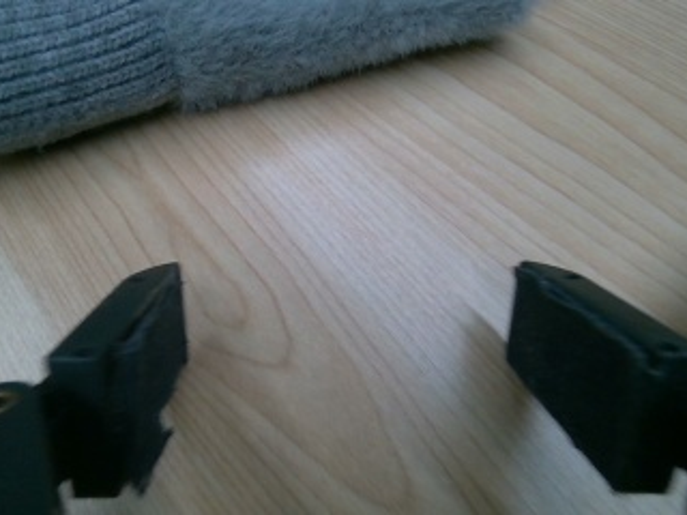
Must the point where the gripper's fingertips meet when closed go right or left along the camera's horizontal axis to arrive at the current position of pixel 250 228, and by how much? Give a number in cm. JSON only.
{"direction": "left", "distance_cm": 2.4}

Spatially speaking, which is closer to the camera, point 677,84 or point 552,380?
point 552,380

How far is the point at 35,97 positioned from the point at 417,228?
9.9 centimetres

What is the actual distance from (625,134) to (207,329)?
13.1cm

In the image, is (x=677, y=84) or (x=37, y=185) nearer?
(x=37, y=185)

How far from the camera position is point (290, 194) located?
0.407ft

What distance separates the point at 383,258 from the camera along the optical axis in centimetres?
11.7

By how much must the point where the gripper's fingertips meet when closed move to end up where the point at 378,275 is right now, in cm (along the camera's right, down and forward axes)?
(0.9, -0.4, 0.2)

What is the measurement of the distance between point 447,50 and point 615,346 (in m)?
0.119

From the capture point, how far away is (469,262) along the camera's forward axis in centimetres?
11.9

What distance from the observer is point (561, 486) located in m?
0.097

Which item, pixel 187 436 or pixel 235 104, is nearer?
pixel 187 436

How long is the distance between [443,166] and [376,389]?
2.56 inches

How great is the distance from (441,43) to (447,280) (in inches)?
3.15

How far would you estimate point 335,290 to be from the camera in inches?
4.42

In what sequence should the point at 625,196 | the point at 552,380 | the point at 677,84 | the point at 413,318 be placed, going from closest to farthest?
1. the point at 552,380
2. the point at 413,318
3. the point at 625,196
4. the point at 677,84

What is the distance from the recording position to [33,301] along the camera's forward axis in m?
0.104

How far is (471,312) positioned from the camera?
113 millimetres

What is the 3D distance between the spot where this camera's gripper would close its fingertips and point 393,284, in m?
0.013

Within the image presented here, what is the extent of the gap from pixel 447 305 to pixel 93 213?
0.093 m

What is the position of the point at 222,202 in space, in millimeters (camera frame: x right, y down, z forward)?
(-32, -14, 121)

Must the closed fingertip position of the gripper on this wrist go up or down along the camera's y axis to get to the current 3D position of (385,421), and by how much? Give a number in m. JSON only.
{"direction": "down", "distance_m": 0.026}

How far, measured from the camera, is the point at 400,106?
0.142 meters

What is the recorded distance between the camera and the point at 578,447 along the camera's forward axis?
0.246ft

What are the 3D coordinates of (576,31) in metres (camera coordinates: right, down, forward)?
(0.079, -0.077, 0.164)

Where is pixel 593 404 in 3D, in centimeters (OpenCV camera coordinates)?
(3.7, 2.2, 7.1)

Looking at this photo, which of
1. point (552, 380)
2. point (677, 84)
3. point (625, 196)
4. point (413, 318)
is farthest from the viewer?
point (677, 84)
